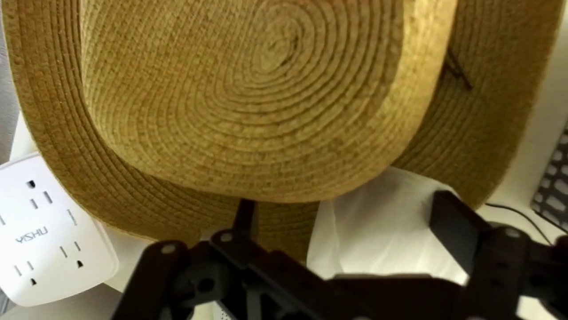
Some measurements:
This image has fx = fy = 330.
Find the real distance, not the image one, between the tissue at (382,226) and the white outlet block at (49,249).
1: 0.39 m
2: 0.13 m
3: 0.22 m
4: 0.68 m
3
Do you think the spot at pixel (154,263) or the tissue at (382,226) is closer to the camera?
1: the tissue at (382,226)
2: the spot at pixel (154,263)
2
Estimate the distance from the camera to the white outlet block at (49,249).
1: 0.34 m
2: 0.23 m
2
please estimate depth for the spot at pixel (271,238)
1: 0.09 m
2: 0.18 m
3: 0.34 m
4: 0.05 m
2
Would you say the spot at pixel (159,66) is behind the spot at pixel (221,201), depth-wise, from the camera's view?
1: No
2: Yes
1
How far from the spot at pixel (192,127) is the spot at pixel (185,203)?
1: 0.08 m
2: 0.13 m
1
